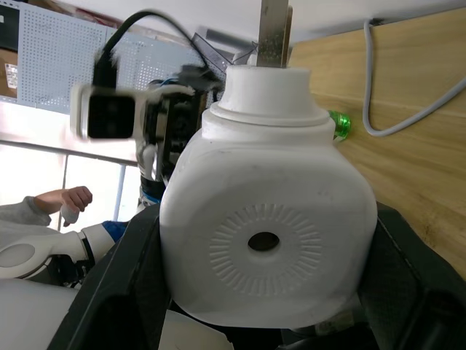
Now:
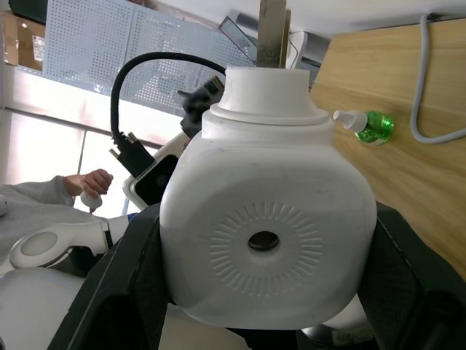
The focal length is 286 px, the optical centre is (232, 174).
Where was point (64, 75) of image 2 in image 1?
[40, 100]
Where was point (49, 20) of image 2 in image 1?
[21, 48]
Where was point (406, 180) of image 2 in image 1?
[364, 172]
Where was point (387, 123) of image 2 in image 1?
[344, 121]
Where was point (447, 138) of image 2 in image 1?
[394, 129]
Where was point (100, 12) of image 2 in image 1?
[72, 37]
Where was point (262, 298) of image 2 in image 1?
moved
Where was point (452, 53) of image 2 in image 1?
[392, 53]
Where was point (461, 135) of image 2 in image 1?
[405, 125]
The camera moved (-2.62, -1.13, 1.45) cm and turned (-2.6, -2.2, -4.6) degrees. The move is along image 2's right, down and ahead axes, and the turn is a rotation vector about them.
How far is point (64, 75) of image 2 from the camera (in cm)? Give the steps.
Same point in image 1: (40, 100)
Lens distortion: small
Without the rotation = (40, 100) rotated by (2.6, 2.2, 4.6) degrees = (60, 73)
Shift in x = 60 - 64 = -4 px, too small to triangulate
Estimated depth ≈ 117.2 cm
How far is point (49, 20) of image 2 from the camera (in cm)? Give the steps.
Same point in image 1: (21, 48)
Lens distortion: small
Without the rotation = (21, 48) rotated by (2.6, 2.2, 4.6) degrees = (44, 20)
Shift in x = 44 - 49 = -5 px, too small to triangulate
Estimated depth ≈ 108.2 cm
